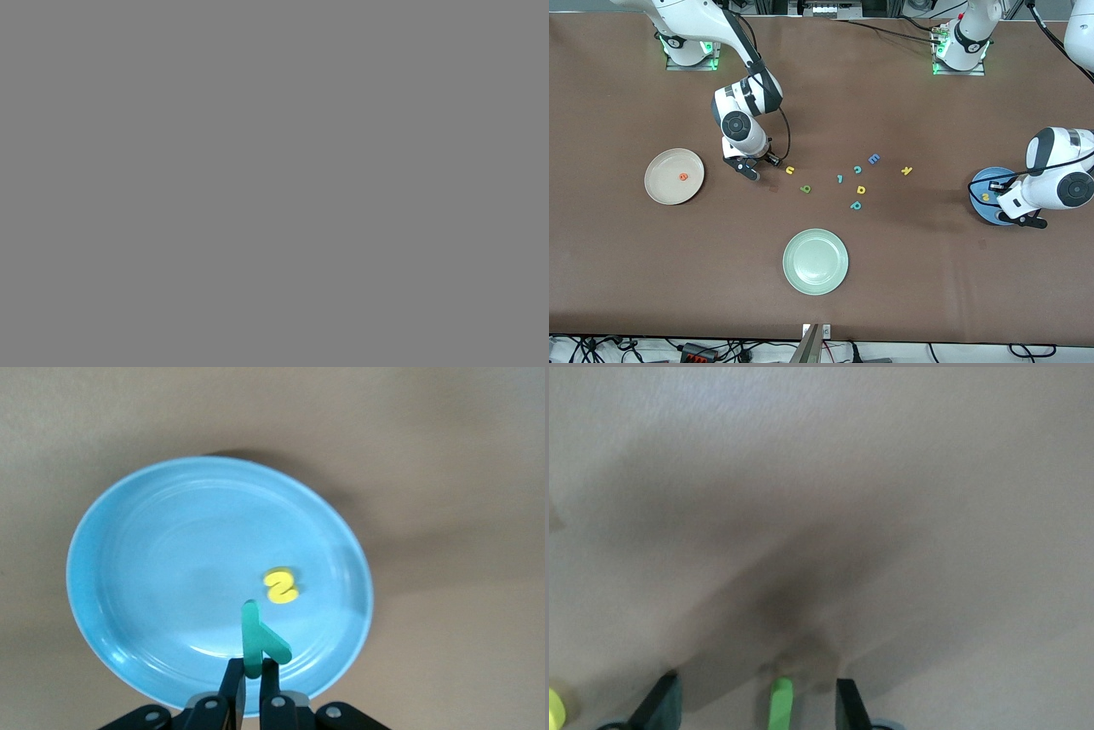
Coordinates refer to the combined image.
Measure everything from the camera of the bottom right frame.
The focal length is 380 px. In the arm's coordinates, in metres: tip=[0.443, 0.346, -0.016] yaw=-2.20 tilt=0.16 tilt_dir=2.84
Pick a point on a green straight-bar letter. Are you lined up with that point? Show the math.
Green straight-bar letter: at (780, 714)
Going straight down, the gripper lands at: (761, 694)
Offset right in the image ≈ 0.008 m
Offset up in the image ≈ -0.001 m
Image right, in the arm's axes = (cos(yaw), sin(yaw)) = (cos(-2.20), sin(-2.20)) = (-0.589, -0.808)
Image up, in the arm's axes = (-sin(yaw), cos(yaw)) = (0.808, -0.589)
Move = offset right * image right + offset up * image up = 0.008 * (-0.589, -0.808) + (-0.001) * (0.808, -0.589) = (-0.006, -0.006) m
New position = tip + move = (0.443, 0.346) + (-0.006, -0.006) = (0.437, 0.340) m
Distance to move = sqrt((-0.006)^2 + (-0.006)^2) = 0.008 m
Lined up (within 0.02 m)? 0.008 < 0.02, so yes
